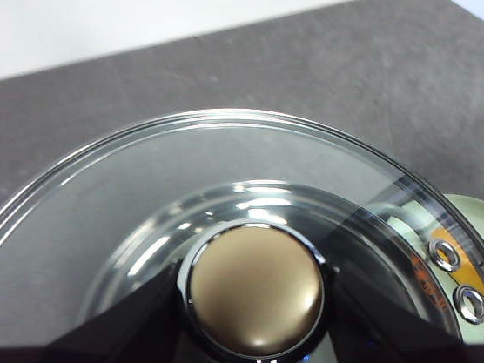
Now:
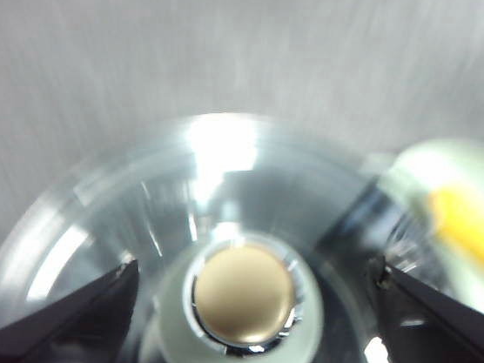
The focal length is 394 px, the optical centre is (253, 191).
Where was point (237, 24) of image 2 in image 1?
[266, 77]
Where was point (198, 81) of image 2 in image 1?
hidden
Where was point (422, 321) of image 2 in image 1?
on the gripper
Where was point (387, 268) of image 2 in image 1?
on the gripper
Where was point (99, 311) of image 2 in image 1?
on the gripper
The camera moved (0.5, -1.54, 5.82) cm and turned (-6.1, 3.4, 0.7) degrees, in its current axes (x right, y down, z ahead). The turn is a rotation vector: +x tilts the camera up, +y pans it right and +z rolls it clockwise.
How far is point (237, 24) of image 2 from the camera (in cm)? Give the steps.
Match in image 1: (266, 77)
Lens distortion: small
With the camera's turn undone = (266, 77) rotated by (6.1, -3.4, -0.7) degrees = (241, 30)
Shift in y = 30 − 24 = 6 px, too small to triangulate
Depth ≈ 57.2 cm
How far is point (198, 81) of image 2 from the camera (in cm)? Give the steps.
Match in image 1: hidden, so can't triangulate
Depth ≈ 50.5 cm
